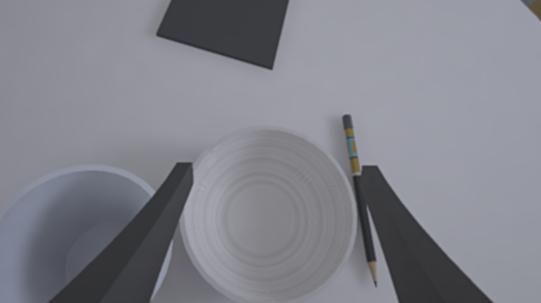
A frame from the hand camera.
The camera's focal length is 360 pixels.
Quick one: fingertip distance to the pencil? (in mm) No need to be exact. 147 mm in a straight line.
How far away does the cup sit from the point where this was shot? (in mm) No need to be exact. Somewhere near 205 mm.
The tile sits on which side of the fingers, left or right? For the tile, it's left.
